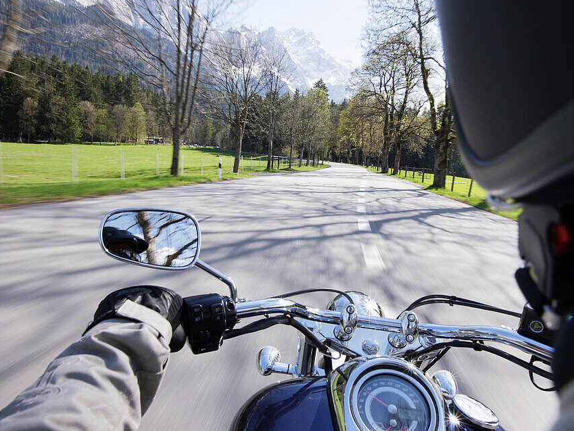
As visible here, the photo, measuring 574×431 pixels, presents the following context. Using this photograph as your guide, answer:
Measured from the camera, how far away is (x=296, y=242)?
5.43 metres

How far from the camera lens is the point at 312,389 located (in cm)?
96

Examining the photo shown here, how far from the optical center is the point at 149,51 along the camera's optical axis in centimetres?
1679

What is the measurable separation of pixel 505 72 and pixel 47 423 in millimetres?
991

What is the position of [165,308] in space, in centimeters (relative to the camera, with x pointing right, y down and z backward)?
(-35, 26, -101)

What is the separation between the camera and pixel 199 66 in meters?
19.0

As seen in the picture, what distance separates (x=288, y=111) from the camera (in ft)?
130

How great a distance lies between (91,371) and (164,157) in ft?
164

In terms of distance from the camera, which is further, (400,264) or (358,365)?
(400,264)

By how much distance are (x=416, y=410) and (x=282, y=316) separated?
50 cm

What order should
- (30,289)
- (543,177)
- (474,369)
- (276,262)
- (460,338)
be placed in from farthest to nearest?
(276,262), (30,289), (474,369), (460,338), (543,177)

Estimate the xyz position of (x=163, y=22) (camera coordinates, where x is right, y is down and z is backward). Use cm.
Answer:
(-567, -891, -1664)

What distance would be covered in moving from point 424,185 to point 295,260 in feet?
73.9

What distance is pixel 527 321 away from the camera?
1.14 m

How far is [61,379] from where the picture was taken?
0.72m

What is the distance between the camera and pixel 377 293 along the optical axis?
11.5 ft

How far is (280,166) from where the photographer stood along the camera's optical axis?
42.9 m

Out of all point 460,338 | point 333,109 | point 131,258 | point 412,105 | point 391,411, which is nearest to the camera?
point 391,411

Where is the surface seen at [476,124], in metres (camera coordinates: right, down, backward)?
(0.38, -0.18, -0.71)

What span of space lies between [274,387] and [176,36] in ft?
64.0

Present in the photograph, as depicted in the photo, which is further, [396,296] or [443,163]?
[443,163]

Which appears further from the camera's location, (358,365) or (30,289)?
(30,289)

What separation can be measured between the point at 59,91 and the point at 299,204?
963 cm
